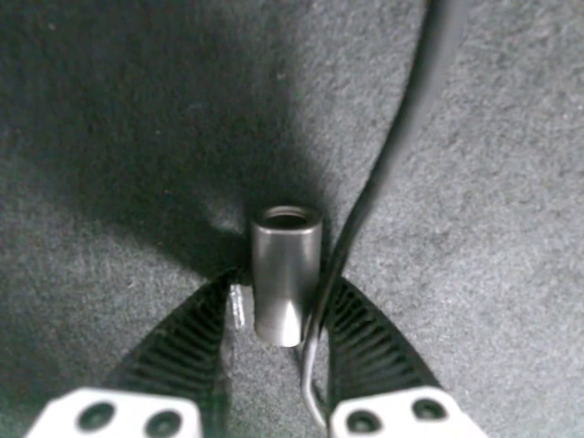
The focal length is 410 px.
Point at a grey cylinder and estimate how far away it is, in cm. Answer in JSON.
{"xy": [286, 232], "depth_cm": 10.2}
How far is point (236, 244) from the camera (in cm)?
11.8
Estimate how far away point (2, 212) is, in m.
0.115
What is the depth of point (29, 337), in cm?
13.3
